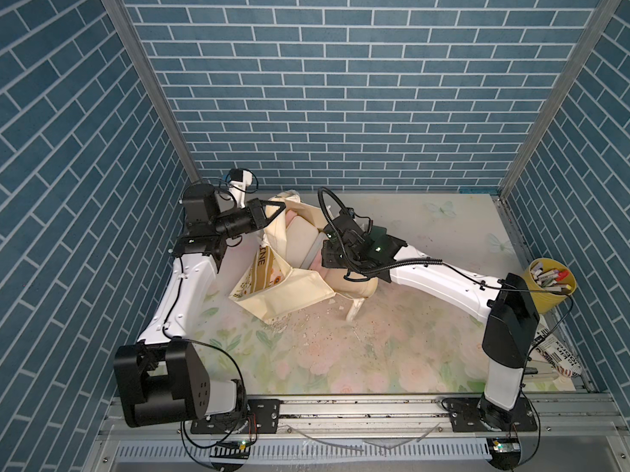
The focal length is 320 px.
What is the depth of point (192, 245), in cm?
58.2
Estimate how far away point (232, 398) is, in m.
0.636
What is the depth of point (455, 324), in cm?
90.2
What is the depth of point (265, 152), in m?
1.131
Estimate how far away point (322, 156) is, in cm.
114.3
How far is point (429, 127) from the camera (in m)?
1.054
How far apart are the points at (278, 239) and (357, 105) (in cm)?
50.7
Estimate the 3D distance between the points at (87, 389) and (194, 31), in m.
0.895
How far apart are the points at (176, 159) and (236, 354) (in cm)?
69.2
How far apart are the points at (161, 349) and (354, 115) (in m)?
0.831
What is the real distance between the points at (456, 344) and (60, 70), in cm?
111.2
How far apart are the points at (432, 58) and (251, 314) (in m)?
0.878
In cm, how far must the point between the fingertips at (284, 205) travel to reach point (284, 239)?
8.2
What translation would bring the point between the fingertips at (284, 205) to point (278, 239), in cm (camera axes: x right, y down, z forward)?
-1.3, 8.1, -1.2
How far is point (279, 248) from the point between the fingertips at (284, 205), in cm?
10.4
